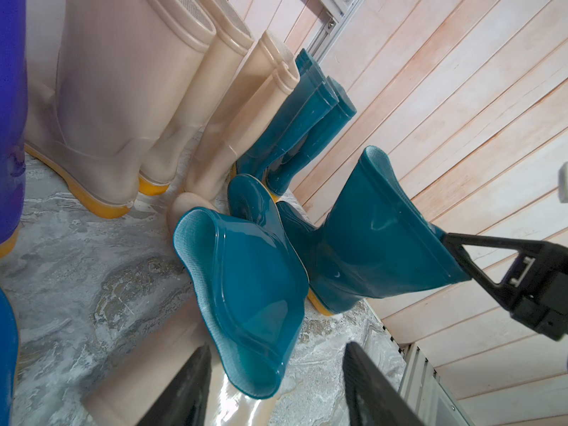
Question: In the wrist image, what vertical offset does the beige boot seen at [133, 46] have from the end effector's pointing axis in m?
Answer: 0.117 m up.

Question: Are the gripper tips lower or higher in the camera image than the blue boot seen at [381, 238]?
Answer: Lower.

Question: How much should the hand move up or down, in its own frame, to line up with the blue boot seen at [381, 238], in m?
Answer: 0.060 m down.

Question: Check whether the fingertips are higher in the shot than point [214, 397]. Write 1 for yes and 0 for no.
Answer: 1.

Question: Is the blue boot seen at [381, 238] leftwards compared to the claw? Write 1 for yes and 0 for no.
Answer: 0

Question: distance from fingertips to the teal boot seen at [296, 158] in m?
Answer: 0.447 m.

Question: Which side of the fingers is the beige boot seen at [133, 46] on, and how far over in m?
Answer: 0.119 m left.

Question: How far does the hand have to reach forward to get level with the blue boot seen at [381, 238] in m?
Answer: 0.178 m.

